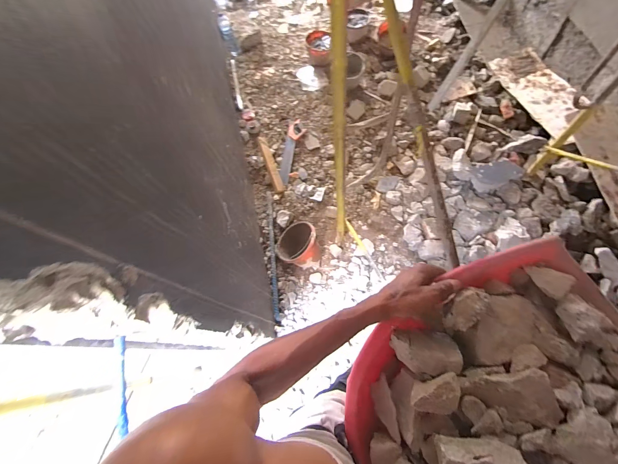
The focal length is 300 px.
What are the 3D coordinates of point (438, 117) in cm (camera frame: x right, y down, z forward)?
(85.3, -75.2, 195.3)

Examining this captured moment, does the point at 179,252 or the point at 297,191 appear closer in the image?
the point at 179,252

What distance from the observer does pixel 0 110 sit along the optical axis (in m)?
0.407

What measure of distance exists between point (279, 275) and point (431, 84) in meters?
1.643

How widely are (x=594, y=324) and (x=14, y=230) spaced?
0.719 meters

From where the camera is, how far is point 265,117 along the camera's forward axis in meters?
2.046

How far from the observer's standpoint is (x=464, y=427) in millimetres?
420

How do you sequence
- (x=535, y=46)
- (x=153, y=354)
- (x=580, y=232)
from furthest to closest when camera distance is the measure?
1. (x=535, y=46)
2. (x=580, y=232)
3. (x=153, y=354)

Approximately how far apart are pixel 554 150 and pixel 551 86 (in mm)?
643

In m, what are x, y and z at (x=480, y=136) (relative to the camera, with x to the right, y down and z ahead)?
(1.084, -0.604, 1.876)

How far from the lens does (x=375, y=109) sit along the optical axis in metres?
2.017

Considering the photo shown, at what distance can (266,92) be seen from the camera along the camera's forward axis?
2.166 metres

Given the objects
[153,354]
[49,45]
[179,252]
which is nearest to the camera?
[49,45]

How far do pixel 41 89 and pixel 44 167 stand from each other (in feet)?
0.515

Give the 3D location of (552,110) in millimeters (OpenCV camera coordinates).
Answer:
(1417, -708, 1726)

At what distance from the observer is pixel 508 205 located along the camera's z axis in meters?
1.679

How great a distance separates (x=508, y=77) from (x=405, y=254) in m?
1.432

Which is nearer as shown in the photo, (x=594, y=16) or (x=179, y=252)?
(x=179, y=252)

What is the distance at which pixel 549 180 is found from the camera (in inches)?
64.64

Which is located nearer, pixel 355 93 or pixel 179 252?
pixel 179 252

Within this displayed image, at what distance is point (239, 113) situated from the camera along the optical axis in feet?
6.808

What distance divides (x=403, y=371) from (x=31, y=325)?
1.918 feet

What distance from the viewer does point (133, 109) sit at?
67.9 centimetres
